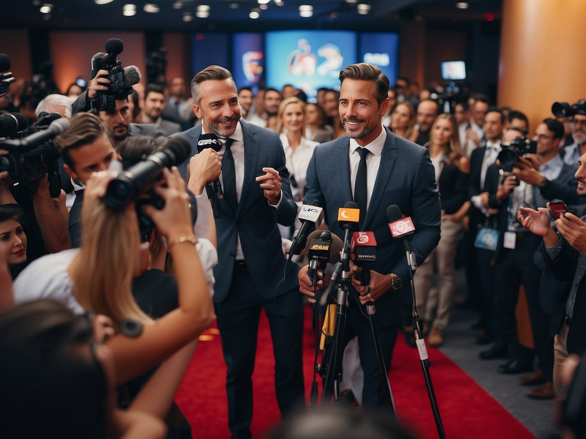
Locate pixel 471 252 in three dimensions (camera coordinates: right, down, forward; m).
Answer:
(1.60, 0.29, 5.35)

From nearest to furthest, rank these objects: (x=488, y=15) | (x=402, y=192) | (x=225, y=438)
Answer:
(x=402, y=192) < (x=225, y=438) < (x=488, y=15)

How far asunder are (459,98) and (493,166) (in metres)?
2.85

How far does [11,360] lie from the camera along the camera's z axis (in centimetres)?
95

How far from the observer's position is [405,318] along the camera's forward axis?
2.77 meters

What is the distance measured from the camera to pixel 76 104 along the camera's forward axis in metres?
2.89

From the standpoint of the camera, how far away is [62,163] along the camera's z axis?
282 centimetres

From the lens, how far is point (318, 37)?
17.1m

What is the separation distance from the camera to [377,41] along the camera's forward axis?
58.6 ft

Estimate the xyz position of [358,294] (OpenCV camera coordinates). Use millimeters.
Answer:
(281, 323, 2563)

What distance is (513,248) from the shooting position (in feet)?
13.0

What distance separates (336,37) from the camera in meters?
17.2

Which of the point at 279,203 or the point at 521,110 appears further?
the point at 521,110

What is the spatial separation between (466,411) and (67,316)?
9.46 ft

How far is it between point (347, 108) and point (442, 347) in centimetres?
248

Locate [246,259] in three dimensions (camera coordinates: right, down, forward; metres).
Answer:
(-0.22, 0.19, 2.79)

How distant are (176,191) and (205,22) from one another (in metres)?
16.8

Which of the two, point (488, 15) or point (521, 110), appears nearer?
point (521, 110)

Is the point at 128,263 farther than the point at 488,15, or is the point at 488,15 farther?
the point at 488,15

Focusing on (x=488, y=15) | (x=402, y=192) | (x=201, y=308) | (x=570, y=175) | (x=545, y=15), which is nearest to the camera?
(x=201, y=308)

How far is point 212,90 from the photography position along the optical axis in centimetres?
272

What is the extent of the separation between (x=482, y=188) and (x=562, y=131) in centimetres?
82

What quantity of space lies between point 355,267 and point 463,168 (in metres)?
2.81
